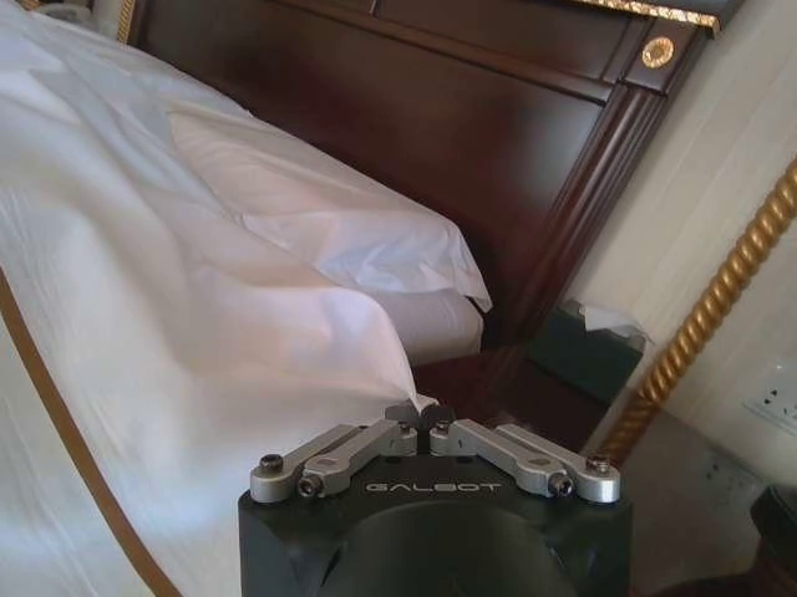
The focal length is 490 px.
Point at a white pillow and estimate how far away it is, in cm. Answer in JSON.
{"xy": [364, 235], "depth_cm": 63.6}
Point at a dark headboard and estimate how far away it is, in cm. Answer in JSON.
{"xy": [511, 115], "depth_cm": 88.5}
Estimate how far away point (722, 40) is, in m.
0.711
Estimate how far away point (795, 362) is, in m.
0.675
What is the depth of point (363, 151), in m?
1.116
